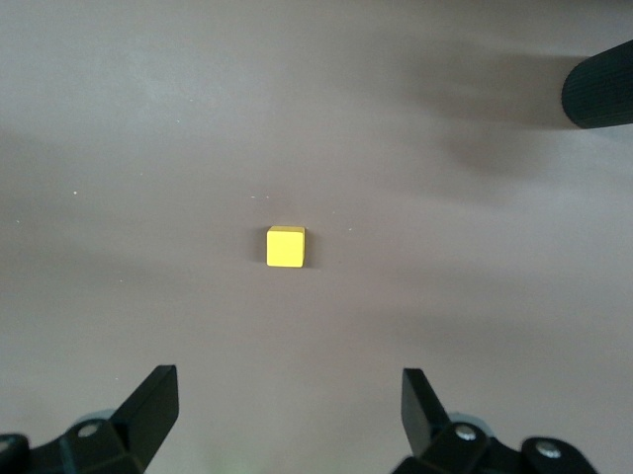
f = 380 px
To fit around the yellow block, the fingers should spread 50 mm.
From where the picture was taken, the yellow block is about 522 mm away.
